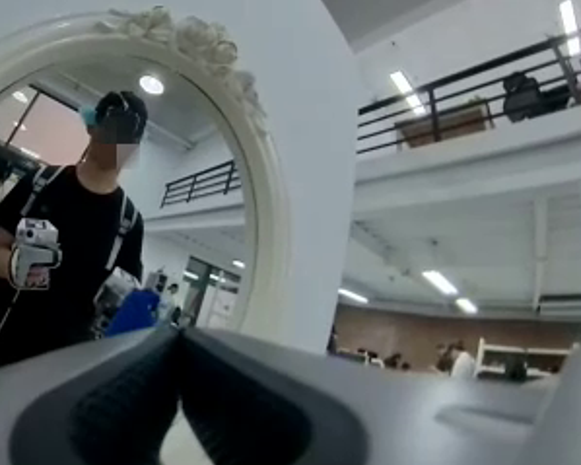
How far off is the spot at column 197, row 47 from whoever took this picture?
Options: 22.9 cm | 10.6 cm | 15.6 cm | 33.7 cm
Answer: 33.7 cm
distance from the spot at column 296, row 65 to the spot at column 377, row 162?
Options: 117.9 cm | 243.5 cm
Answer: 243.5 cm
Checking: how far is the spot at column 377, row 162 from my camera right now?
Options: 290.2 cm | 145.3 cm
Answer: 290.2 cm
